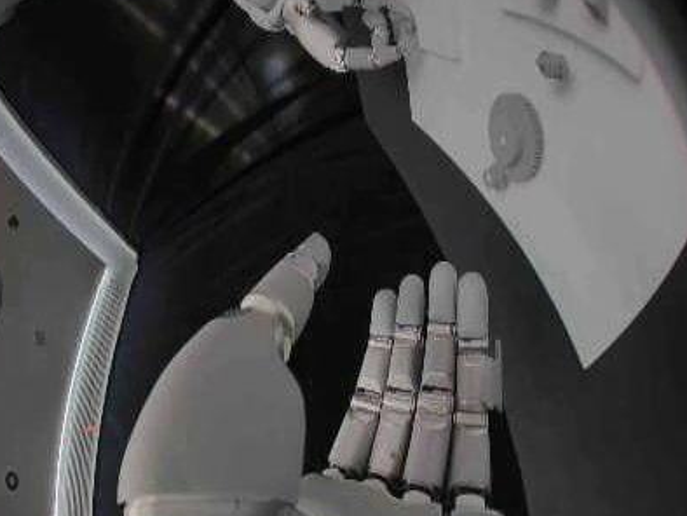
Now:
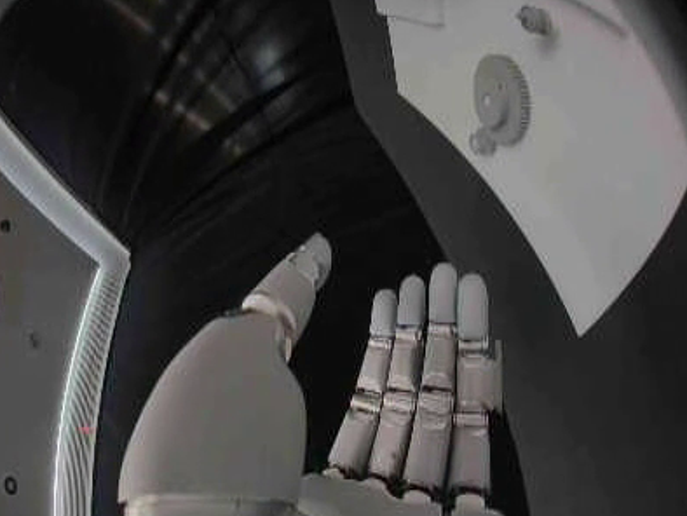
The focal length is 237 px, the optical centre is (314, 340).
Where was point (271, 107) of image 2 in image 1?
[280, 116]
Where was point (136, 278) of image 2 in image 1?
[143, 279]
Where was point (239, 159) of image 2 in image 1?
[248, 166]
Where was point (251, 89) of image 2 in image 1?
[261, 98]
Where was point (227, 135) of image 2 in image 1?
[236, 142]
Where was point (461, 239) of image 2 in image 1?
[470, 264]
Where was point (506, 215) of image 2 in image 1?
[515, 249]
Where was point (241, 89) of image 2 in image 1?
[251, 98]
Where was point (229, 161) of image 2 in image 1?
[238, 168]
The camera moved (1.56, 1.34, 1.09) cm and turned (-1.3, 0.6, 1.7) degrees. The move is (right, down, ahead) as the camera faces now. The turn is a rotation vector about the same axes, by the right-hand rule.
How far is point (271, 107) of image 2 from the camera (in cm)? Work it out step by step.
Match in image 1: (280, 116)
Lens distortion: too large to triangulate
Depth ~ 118.5 cm
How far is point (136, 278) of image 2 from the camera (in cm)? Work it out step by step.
Match in image 1: (143, 279)
Lens distortion: too large to triangulate
Depth ~ 150.1 cm
